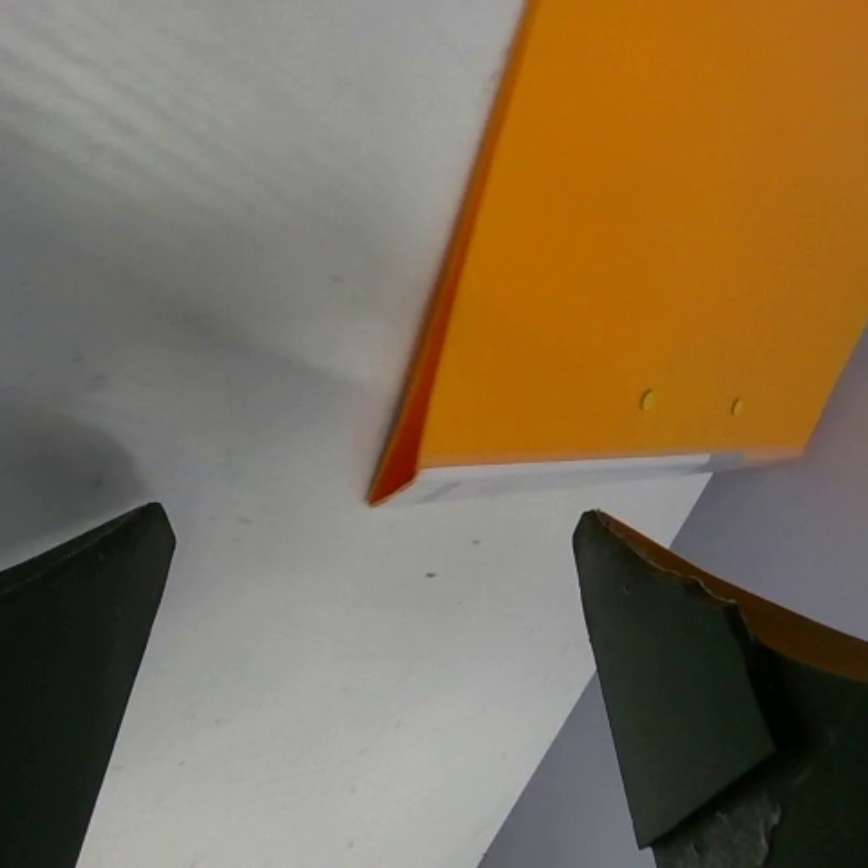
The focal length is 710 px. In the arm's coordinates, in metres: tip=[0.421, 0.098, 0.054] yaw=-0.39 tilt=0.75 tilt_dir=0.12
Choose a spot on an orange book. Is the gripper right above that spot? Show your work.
Orange book: at (702, 185)
Going straight down, the gripper lands at: (278, 449)
Gap right in the picture ~ 0.162 m
Gap up in the picture ~ 0.044 m
Picture right, in the arm's axes = (cos(yaw), sin(yaw)) = (cos(-0.39), sin(-0.39)) = (0.925, -0.380)
Picture up, in the arm's axes = (-sin(yaw), cos(yaw)) = (0.380, 0.925)
Move = gap right * picture right + gap up * picture up = 0.162 * (0.925, -0.380) + 0.044 * (0.380, 0.925) = (0.167, -0.021) m
Goal = tip + move = (0.421, 0.098) + (0.167, -0.021) = (0.588, 0.077) m
Distance to move = sqrt(0.167**2 + (-0.021)**2) = 0.168 m
Lined up (within 0.02 m)? 0.168 >= 0.02, so no
